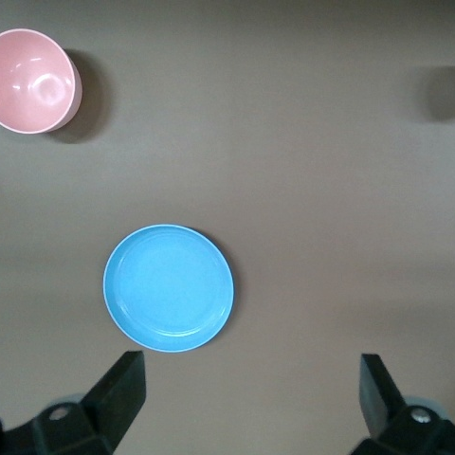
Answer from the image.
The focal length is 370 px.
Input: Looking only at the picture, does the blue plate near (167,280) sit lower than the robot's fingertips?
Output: No.
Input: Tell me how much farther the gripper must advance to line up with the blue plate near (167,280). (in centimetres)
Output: 39.9 centimetres from the fingertips.
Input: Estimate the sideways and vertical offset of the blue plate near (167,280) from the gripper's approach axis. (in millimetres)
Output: It's 160 millimetres to the left and 66 millimetres down.
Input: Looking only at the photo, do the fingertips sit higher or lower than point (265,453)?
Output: The fingertips are higher in the photo.
